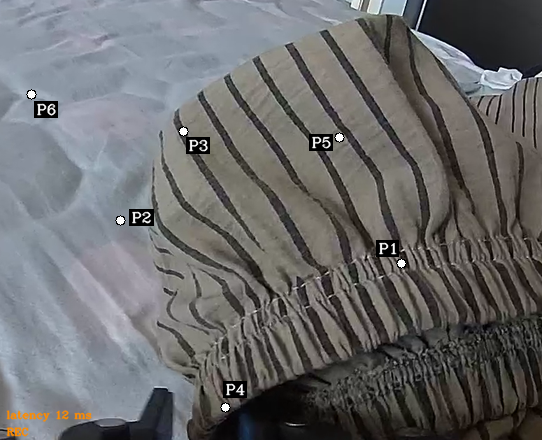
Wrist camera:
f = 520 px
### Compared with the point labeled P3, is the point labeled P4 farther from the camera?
no

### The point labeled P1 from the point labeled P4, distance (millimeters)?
around 51 mm

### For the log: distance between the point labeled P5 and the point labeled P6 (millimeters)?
around 357 mm

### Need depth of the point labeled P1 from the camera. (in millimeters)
around 117 mm

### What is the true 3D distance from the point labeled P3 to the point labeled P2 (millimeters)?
around 167 mm

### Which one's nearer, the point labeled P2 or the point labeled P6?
the point labeled P2

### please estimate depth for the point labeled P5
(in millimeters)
around 129 mm

